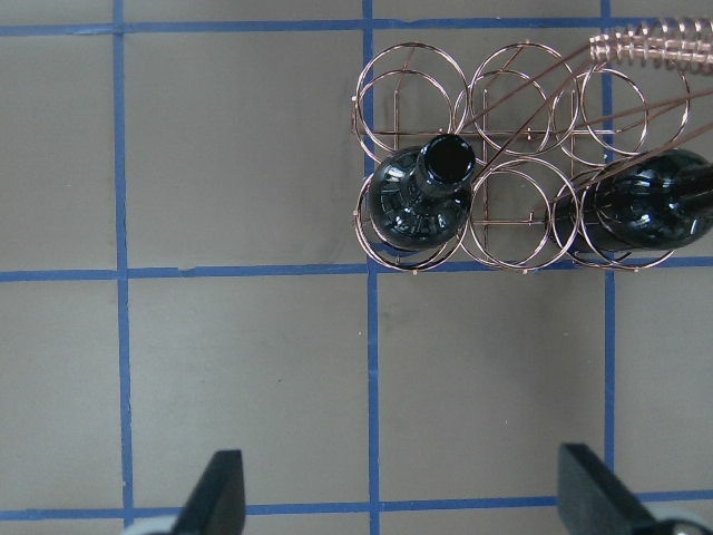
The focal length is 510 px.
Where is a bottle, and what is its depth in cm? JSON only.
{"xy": [437, 173], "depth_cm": 25.4}
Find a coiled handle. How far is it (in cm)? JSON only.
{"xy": [676, 44], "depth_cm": 18.7}
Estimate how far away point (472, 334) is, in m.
0.513
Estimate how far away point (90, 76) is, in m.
0.497
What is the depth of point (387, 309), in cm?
51.0
